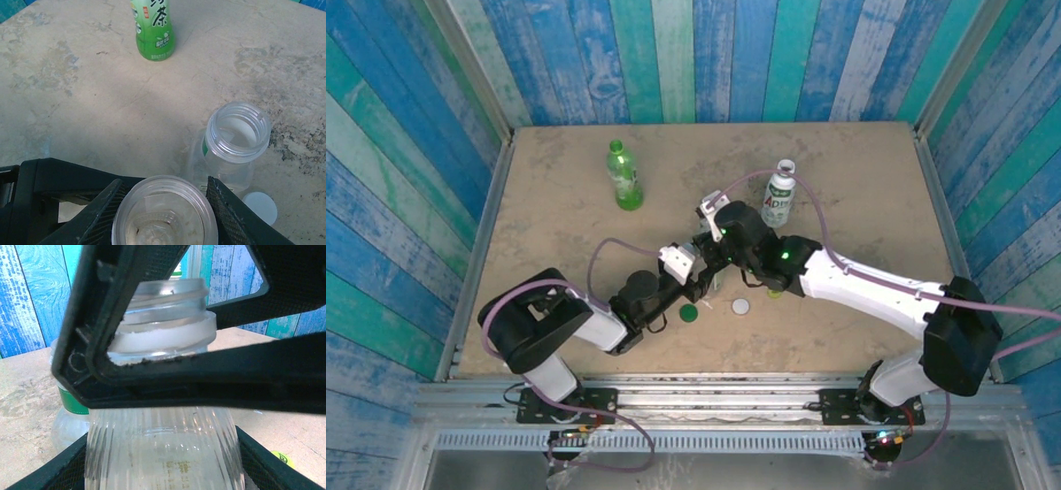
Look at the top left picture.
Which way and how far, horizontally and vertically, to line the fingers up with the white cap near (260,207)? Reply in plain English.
Pointing the fingers straight at the white cap near (260,207) calls for a shift of 11.6 cm right and 13.1 cm down.

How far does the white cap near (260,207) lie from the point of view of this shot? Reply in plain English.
Relative to the camera, the white cap near (260,207) sits at a depth of 24.0 cm.

